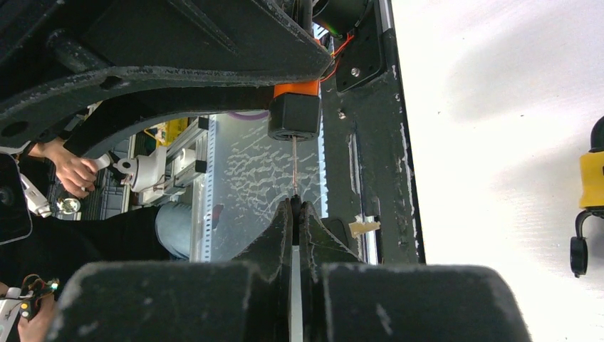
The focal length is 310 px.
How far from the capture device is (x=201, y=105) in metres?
0.161

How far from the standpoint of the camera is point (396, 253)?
30.4cm

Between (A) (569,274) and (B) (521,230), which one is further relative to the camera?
(B) (521,230)

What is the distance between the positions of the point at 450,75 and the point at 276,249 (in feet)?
0.895

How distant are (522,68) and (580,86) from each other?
1.63 inches

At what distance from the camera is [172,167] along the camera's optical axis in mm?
861

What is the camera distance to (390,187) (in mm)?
321

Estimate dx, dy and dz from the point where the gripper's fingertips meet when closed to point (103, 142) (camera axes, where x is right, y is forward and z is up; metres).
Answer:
(-0.098, 0.005, 0.032)

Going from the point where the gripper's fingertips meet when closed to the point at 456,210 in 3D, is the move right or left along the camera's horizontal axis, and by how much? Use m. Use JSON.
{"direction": "right", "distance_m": 0.137}

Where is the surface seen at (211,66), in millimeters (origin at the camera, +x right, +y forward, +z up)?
(-33, 115, 39)

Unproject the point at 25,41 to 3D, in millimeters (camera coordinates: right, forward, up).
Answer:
(-80, 89, 38)

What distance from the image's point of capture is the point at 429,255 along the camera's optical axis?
0.914 ft

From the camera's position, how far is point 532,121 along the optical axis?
0.758 ft

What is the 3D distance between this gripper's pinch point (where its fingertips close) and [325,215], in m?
0.242

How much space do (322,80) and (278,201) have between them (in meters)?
0.187

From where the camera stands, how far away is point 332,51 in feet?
1.346

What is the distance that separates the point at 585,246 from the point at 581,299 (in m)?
0.038

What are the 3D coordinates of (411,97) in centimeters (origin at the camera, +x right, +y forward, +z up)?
(11.5, 31.8, 7.7)

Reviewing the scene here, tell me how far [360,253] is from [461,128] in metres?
0.161

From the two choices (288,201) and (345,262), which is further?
(288,201)

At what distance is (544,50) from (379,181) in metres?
0.175

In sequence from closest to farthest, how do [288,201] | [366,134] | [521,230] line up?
[288,201], [521,230], [366,134]

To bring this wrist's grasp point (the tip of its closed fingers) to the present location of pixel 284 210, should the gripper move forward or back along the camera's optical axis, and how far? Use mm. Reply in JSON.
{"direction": "back", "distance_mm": 24}

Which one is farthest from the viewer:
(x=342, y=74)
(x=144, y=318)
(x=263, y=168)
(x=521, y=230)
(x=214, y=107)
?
(x=263, y=168)

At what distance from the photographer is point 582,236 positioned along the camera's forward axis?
0.199 m

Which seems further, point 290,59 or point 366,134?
point 366,134

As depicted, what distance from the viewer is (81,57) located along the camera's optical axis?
0.096 meters
